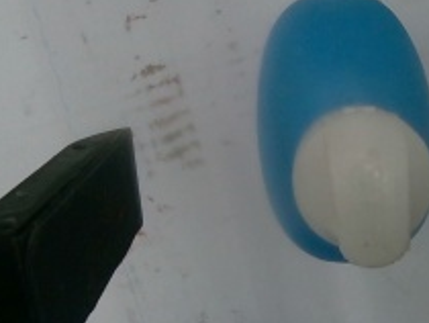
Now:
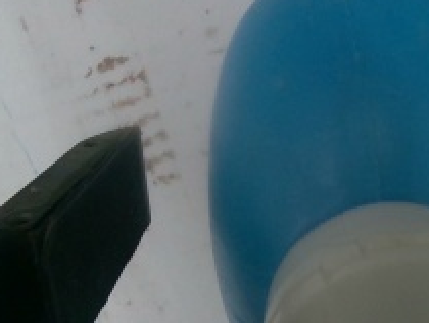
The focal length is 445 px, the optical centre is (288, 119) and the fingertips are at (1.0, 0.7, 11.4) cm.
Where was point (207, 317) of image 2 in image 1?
[223, 284]
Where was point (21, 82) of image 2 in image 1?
[78, 84]
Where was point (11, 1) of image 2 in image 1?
[75, 19]
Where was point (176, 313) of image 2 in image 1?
[198, 280]
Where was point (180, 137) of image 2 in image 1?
[205, 130]
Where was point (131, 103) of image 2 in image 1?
[167, 101]
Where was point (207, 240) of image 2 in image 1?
[225, 215]
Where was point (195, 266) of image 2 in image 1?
[215, 238]
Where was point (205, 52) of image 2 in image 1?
[227, 61]
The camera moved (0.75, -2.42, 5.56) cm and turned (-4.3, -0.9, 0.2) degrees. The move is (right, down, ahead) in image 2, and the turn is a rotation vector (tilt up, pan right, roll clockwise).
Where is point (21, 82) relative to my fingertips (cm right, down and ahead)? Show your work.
Match in image 1: (78, 84)
Lens distortion: small
Corrected for the turn = (78, 84) rotated by (4.3, 0.9, -0.2) degrees = (85, 51)
Shift in x = 85 − 21 = 64 px
Pixels from centre = 85 − 288 = -203 px
Depth = (focal length × move right − pixels from centre × move ahead) / shift = (445 × 0.75 − (-203) × 5.56) / 64 = (333.75 − (-1128.68)) / 64 = 1462.43 / 64 = 22.9 cm
Right of the camera = (x − centre x) × depth / focal length = (21 − 288) × 22.9 / 445 = -13.7 cm
Down from the camera = (y − centre y) × depth / focal length = (82 − 119) × 22.9 / 445 = -1.9 cm
From the fingertips = (right, down, depth) − fingertips = (-13.7, -1.9, 22.9) − (1.0, 0.7, 11.4) = (-14.7, -2.6, 11.5) cm
Between the fingers? no
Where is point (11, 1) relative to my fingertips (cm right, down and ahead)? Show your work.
Match in image 1: (75, 19)
Lens distortion: small
Corrected for the turn = (75, 19) rotated by (4.3, 0.9, -0.2) degrees = (79, -15)
Shift in x = 79 − 11 = 68 px
Pixels from centre = 79 − 288 = -209 px
Depth = (focal length × move right − pixels from centre × move ahead) / shift = (445 × 0.75 − (-209) × 5.56) / 68 = (333.75 − (-1162.04)) / 68 = 1495.79 / 68 = 22.0 cm
Right of the camera ≈ -13.9 cm
Down from the camera ≈ -5.9 cm
From the fingertips = (right, down, depth) − fingertips = (-13.9, -5.9, 22.0) − (1.0, 0.7, 11.4) = (-14.9, -6.6, 10.6) cm
Between the fingers? no
